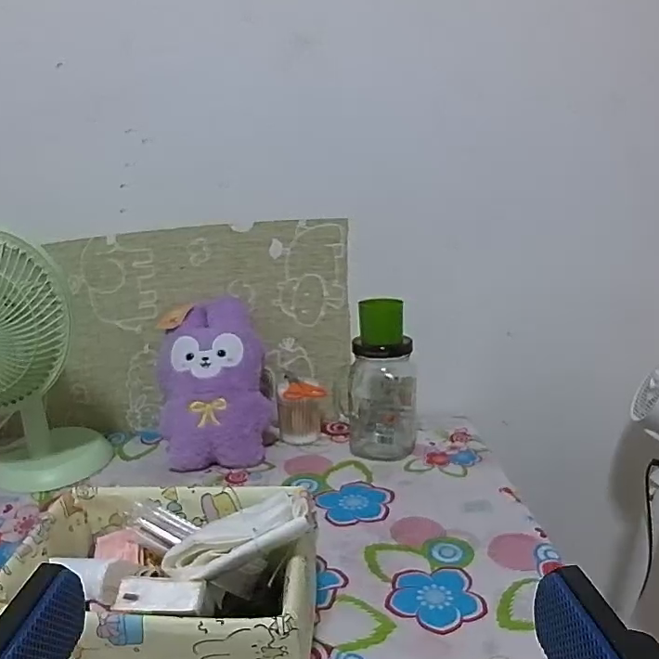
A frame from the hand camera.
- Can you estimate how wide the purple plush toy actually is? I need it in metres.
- 0.125 meters
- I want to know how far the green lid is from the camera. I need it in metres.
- 0.635 meters
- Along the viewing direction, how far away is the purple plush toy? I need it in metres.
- 0.669 meters
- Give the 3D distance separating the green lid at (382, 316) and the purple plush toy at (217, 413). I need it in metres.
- 0.222 meters
